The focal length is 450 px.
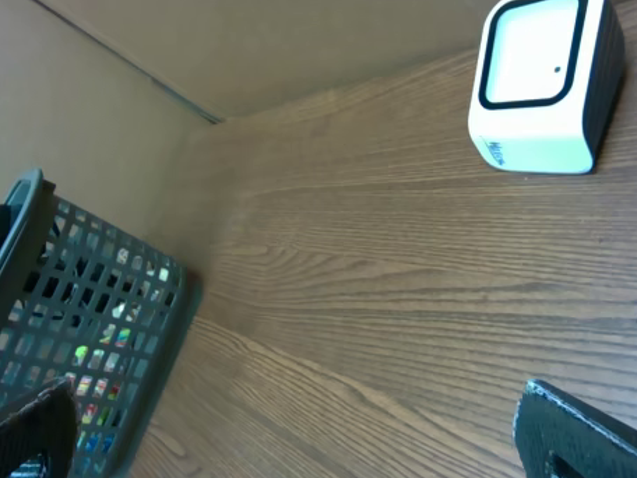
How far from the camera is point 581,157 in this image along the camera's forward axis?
13.52 inches

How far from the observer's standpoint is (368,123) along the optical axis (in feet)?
1.896

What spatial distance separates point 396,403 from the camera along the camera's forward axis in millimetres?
395

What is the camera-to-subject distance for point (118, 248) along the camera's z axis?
0.601 m

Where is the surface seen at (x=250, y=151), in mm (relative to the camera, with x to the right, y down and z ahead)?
(-118, -151, 781)

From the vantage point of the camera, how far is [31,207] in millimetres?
507

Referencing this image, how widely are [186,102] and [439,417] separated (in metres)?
0.938

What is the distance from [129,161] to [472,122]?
83.4cm

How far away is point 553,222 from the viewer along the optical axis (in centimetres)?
36.3

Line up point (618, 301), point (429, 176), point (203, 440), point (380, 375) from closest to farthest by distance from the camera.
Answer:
point (618, 301)
point (380, 375)
point (429, 176)
point (203, 440)

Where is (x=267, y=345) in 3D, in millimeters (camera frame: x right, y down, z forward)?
(-62, 128, 542)

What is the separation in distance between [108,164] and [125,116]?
11.4 centimetres

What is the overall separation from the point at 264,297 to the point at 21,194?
0.384 metres

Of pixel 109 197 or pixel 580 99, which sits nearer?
pixel 580 99

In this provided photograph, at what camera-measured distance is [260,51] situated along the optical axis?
0.680 m

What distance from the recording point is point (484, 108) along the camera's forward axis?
0.371 metres

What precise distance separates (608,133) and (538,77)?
7.6cm

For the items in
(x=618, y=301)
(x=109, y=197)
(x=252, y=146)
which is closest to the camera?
(x=618, y=301)

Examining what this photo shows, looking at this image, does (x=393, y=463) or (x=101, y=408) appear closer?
(x=393, y=463)

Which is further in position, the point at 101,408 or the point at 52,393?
the point at 101,408

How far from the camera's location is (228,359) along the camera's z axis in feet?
1.923

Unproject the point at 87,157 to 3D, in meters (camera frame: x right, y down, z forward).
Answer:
(-0.496, -0.175, 0.943)

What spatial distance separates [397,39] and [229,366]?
45.4 centimetres
